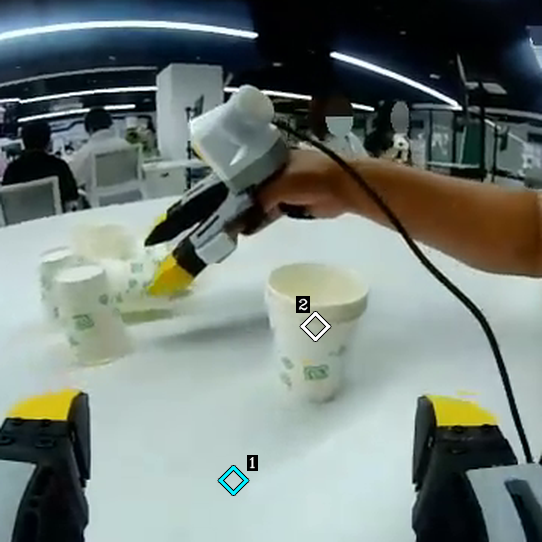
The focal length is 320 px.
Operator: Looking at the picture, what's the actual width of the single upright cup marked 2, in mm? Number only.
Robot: 57
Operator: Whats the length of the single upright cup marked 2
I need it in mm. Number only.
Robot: 96
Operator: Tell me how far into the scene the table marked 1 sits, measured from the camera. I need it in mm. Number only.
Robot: 160
